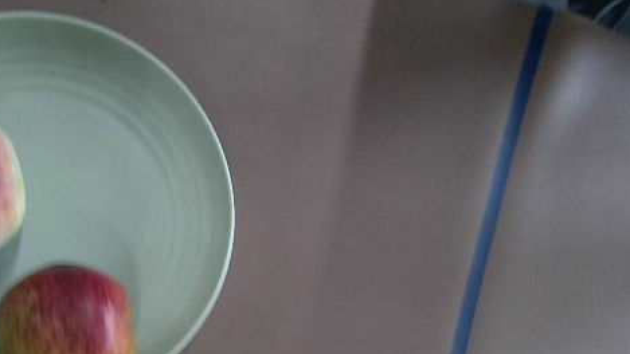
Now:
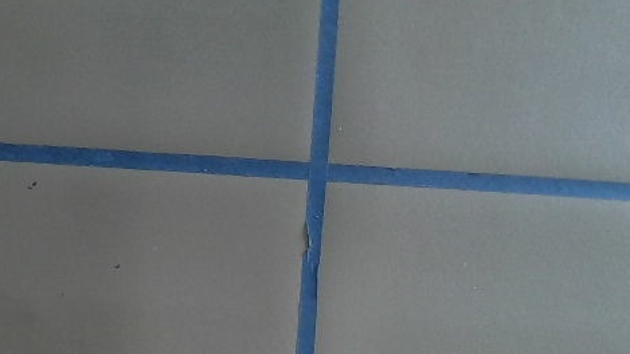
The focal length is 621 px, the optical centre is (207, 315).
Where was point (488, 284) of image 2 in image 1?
out of view
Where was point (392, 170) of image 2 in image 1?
out of view
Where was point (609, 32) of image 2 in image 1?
out of view
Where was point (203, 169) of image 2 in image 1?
out of view
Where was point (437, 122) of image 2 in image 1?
out of view
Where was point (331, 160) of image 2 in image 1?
out of view
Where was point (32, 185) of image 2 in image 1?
out of view
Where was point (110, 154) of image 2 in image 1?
out of view
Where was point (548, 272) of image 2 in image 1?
out of view
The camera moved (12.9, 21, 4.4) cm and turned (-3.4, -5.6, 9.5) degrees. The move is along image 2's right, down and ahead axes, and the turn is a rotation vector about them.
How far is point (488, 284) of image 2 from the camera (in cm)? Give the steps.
Match in image 1: out of view, so can't triangulate
Estimated depth: about 35.9 cm
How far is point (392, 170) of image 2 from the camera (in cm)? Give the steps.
Match in image 1: out of view, so can't triangulate
Estimated depth: about 35.4 cm
